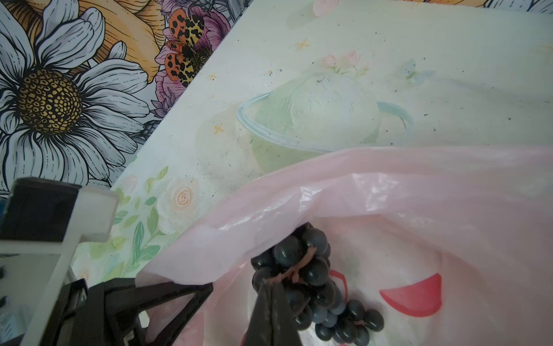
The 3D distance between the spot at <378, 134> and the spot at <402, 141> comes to 30 mm.
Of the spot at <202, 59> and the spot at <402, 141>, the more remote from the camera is the spot at <202, 59>.
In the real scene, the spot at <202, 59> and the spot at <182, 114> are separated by 182 mm, point to point.
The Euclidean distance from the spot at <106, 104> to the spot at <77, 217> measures 368 mm.
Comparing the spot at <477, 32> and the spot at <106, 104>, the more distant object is the spot at <106, 104>.
